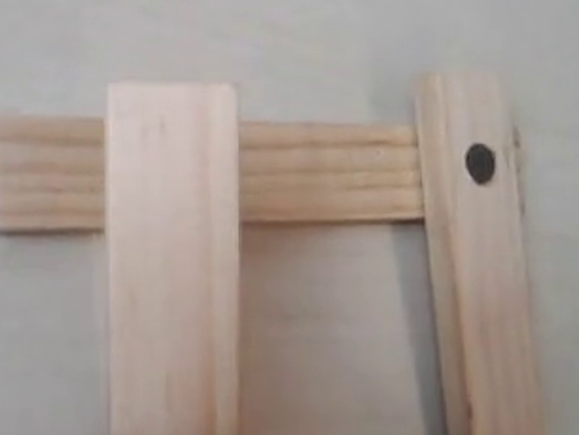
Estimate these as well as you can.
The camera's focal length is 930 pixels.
hey which is further back, the surface at (511, 103) or the surface at (422, 350) -> the surface at (511, 103)
Along the viewing direction, how far away is the surface at (494, 284)? -> 184mm
How far back from the lens is the surface at (383, 190)? -> 177mm
